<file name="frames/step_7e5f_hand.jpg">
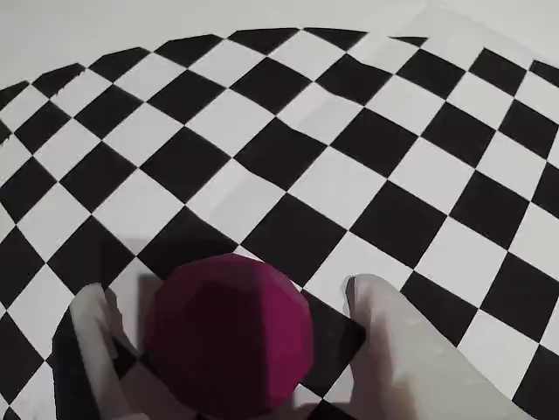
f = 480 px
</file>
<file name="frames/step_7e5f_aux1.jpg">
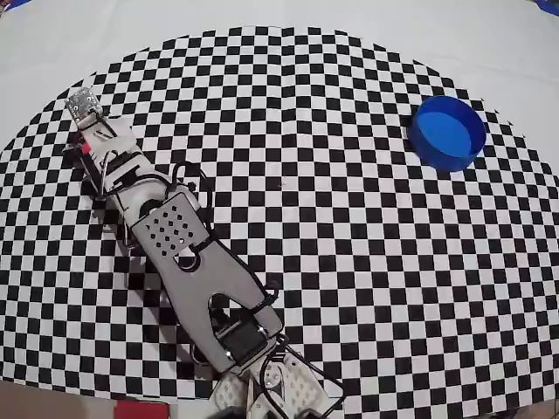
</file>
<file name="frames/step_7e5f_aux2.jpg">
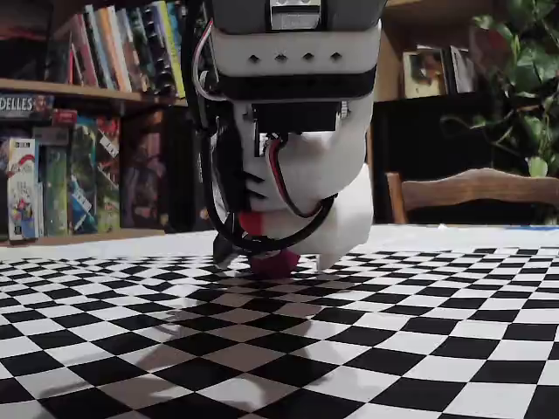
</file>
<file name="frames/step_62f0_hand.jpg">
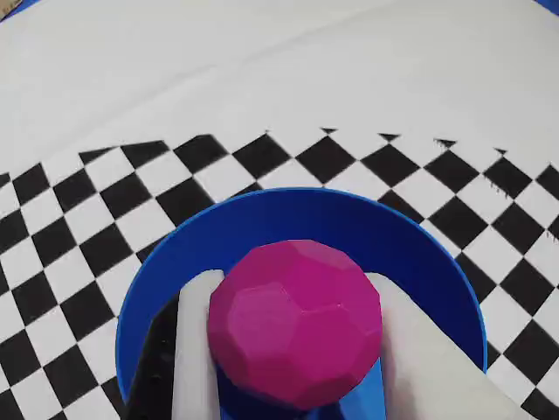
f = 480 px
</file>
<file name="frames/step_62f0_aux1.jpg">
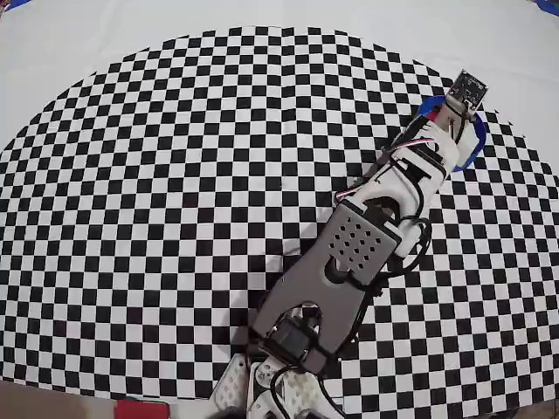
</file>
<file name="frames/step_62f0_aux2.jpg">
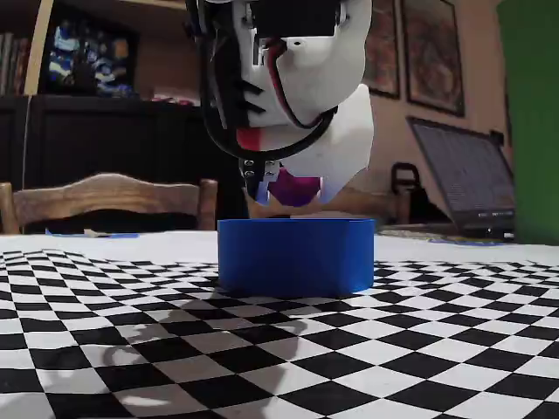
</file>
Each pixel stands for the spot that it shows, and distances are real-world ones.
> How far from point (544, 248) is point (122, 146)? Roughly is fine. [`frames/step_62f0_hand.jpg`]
I get 195 mm.
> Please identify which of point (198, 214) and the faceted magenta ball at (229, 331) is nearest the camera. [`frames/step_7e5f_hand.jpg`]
The faceted magenta ball at (229, 331), by the look of it.
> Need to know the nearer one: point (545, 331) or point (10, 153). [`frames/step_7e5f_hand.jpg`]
That's point (545, 331).
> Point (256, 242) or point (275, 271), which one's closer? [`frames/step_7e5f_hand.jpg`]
Should be point (275, 271).
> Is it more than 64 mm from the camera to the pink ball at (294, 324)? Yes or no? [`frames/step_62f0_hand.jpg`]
Yes
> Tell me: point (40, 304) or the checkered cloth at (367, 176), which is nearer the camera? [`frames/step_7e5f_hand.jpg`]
Point (40, 304) is closest.
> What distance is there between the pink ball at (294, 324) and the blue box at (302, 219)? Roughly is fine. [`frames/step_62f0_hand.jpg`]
They're about 75 mm apart.
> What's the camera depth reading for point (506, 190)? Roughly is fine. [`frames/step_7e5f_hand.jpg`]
Point (506, 190) sits about 133 mm away.
